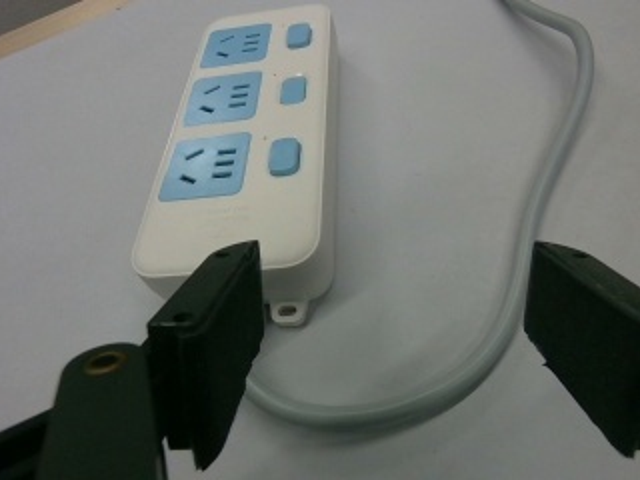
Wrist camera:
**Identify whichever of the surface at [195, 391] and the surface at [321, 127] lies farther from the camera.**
the surface at [321, 127]

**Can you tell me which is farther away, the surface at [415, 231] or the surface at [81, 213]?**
the surface at [81, 213]

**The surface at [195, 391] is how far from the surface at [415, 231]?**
12.6 cm

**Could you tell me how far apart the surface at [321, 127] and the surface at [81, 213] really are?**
12.9 cm

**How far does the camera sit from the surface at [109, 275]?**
19.8 cm

